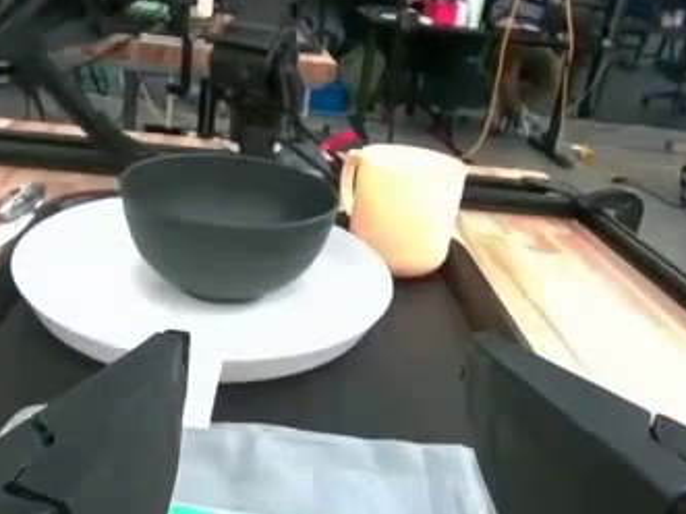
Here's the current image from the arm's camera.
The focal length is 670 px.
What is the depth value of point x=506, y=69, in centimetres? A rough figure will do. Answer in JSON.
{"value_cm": 386}
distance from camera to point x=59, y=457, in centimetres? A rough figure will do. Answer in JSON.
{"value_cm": 6}
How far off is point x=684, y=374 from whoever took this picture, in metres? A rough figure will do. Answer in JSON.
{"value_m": 0.49}
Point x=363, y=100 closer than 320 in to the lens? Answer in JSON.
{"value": true}
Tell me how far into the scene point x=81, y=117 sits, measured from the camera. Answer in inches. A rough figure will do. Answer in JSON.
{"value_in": 26}
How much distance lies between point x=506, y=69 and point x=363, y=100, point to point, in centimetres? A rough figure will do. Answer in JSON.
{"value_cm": 83}
